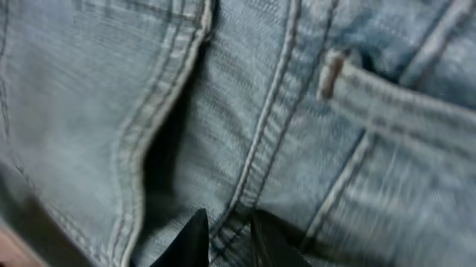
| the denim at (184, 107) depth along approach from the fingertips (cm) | 2.4 |
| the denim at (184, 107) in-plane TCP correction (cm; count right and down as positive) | [-2.2, -3.9] |
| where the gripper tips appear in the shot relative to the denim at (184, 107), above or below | below |
